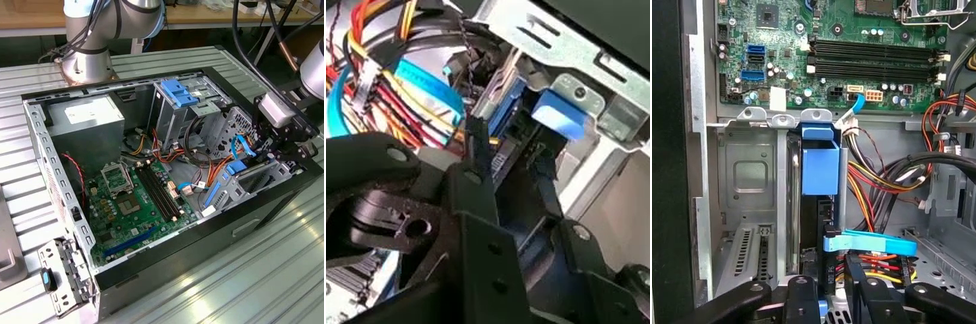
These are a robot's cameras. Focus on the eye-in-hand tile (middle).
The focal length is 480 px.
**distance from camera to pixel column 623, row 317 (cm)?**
around 9.1 cm

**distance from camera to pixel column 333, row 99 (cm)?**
around 15.0 cm

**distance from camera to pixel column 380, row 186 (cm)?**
around 10.2 cm

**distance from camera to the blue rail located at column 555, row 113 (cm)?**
around 14.8 cm

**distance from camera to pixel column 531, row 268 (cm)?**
around 12.3 cm

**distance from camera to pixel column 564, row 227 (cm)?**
around 12.4 cm

